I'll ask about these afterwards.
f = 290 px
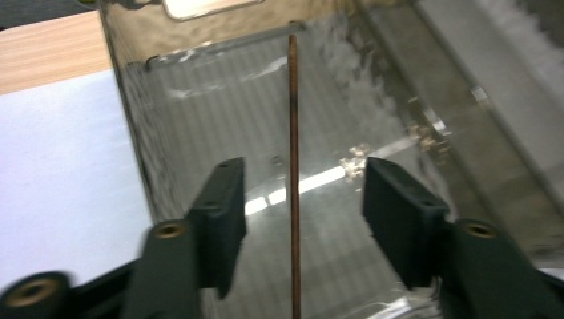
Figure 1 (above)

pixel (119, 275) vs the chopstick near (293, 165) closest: Pixel (119, 275)
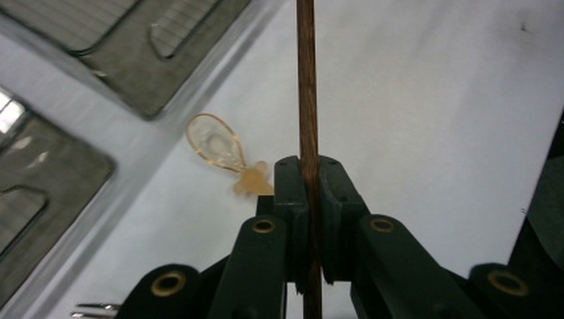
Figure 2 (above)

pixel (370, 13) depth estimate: 0.236 meters
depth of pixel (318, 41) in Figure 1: 0.256 meters
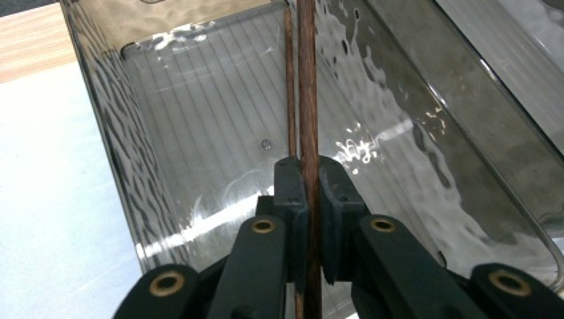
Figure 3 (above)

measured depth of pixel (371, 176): 0.204 meters
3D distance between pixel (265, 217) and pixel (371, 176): 0.144 meters
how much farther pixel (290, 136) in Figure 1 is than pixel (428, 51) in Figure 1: 0.041 meters
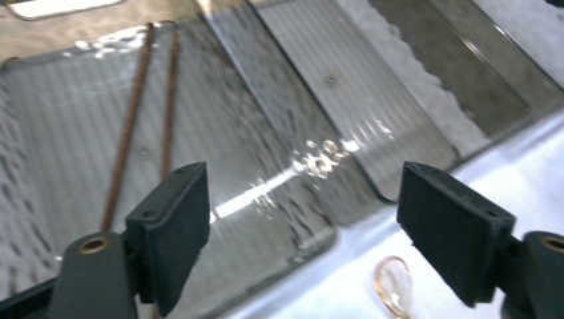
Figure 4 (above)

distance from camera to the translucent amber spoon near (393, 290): 0.217 meters
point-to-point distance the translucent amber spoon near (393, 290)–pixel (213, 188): 0.158 meters
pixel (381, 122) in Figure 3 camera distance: 0.195 meters
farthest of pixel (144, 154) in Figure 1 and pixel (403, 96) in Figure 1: Pixel (403, 96) in Figure 1
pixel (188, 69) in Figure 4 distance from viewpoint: 0.266 meters
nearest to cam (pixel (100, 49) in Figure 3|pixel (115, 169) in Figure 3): Pixel (115, 169) in Figure 3
